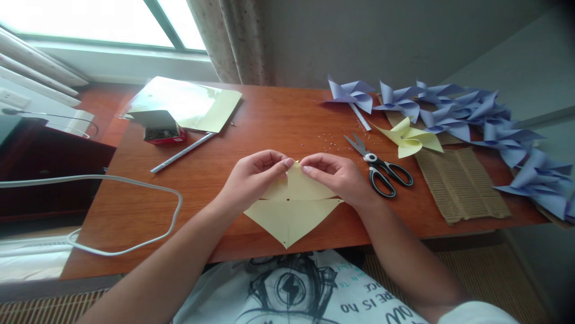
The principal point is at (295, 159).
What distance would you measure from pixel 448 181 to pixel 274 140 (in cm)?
42.4

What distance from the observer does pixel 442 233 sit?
0.286 m

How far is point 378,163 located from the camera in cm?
31.7

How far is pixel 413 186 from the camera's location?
1.041 feet

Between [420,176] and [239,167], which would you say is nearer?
[239,167]

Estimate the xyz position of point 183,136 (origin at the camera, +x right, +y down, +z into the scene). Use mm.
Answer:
(-215, -60, 274)

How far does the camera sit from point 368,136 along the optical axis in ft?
1.175

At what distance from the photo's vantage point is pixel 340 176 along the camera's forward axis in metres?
0.197

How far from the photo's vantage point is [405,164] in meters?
0.339

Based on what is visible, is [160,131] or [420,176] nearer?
[160,131]

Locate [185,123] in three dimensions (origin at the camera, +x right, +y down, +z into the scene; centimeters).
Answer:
(-22.2, -9.8, 28.9)

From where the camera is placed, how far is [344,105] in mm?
386

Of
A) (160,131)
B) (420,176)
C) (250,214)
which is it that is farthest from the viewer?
(420,176)

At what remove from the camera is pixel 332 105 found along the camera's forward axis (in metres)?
0.378

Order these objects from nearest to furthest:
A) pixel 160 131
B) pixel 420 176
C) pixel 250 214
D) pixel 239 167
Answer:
pixel 239 167, pixel 250 214, pixel 160 131, pixel 420 176

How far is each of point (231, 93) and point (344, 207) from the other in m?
0.409

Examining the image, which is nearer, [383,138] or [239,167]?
[239,167]

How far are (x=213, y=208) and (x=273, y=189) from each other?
95mm

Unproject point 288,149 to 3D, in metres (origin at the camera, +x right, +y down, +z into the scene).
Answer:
(-0.013, -0.028, 0.310)

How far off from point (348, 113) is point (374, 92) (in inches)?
5.22

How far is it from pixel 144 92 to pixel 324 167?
16.69 inches

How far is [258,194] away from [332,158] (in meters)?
0.124

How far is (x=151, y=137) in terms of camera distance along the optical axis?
0.262 m
